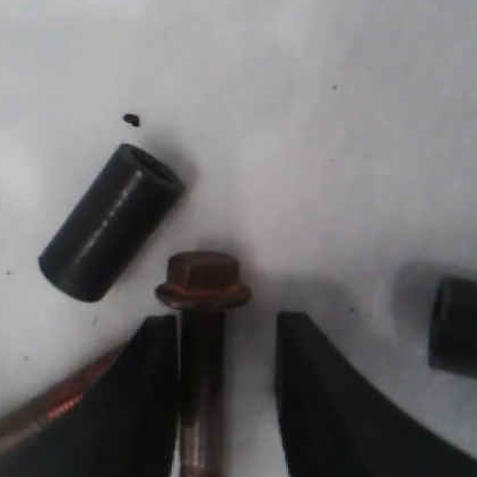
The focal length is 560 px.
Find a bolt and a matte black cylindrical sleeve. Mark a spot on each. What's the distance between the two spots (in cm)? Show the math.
Bolt: pixel (201, 337), depth ≈ 11.4 cm
Matte black cylindrical sleeve: pixel (111, 220), depth ≈ 11.4 cm
Offset in the image plane ≈ 3.0 cm
Depth offset = 11.4 − 11.4 = 0.0 cm
Total distance = √(offset in the image plane² + depth offset²) = √(3.0² + 0.0²) = 3.0 cm
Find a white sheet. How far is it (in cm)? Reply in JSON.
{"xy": [366, 93], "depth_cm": 11.4}
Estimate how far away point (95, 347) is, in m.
0.132
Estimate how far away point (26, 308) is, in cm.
13.7
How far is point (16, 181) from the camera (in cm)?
13.6
